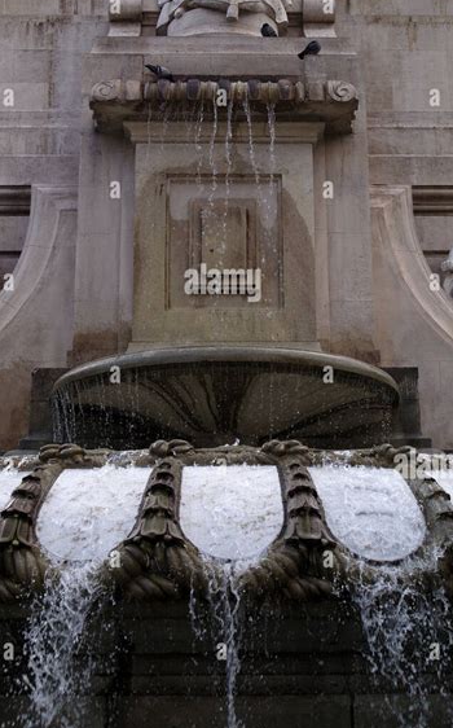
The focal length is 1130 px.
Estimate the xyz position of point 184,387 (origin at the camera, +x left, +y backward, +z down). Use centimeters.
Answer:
(33, -884, 19)

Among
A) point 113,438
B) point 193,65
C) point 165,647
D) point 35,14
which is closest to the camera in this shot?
point 165,647

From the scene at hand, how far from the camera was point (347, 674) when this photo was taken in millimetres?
4962

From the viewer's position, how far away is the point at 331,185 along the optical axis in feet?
37.1

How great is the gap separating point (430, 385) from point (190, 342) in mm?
2740

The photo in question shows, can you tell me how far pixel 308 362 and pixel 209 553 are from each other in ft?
11.9

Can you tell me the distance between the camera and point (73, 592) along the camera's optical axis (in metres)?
5.04

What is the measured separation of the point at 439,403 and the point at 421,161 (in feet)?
9.84

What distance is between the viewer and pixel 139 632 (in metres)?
4.98

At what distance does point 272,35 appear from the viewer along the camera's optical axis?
11.6 m

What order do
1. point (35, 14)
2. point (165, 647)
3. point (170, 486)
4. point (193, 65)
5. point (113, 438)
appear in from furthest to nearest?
point (35, 14), point (193, 65), point (113, 438), point (170, 486), point (165, 647)

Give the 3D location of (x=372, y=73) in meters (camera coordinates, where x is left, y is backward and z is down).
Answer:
(-1.74, -13.33, -3.46)

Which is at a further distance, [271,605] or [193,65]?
[193,65]

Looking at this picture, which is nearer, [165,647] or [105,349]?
[165,647]

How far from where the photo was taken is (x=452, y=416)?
443 inches

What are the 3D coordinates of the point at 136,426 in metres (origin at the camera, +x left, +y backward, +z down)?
(0.72, -9.11, 0.50)

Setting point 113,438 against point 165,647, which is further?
point 113,438

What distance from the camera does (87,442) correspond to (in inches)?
362

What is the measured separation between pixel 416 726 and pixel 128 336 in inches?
244

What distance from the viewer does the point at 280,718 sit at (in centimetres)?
491

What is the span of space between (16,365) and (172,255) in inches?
87.0

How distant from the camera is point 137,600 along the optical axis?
498 cm

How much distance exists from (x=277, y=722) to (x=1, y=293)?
25.3ft
